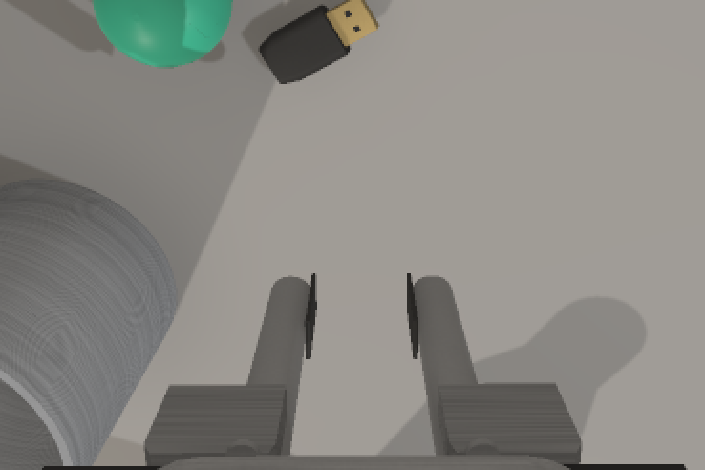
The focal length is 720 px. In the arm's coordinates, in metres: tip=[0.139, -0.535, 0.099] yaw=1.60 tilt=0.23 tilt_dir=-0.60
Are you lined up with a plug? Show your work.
Plug: pixel (318, 39)
Going straight down, the gripper lands at: (391, 153)
Gap right in the picture: about -0.023 m
Gap up in the picture: about 0.043 m
Picture right, in the arm's axes = (cos(yaw), sin(yaw)) = (cos(1.60), sin(1.60)) = (-0.029, 1.000)
Picture up, in the arm's axes = (-sin(yaw), cos(yaw)) = (-1.000, -0.029)
Move = gap right * picture right + gap up * picture up = -0.023 * (-0.029, 1.000) + 0.043 * (-1.000, -0.029) = (-0.042, -0.024) m
Goal = tip + move = (0.139, -0.535) + (-0.042, -0.024) = (0.097, -0.559) m
Distance to move = sqrt((-0.042)^2 + (-0.024)^2) = 0.048 m
Lined up (within 0.02 m)? 0.048 >= 0.02, so no
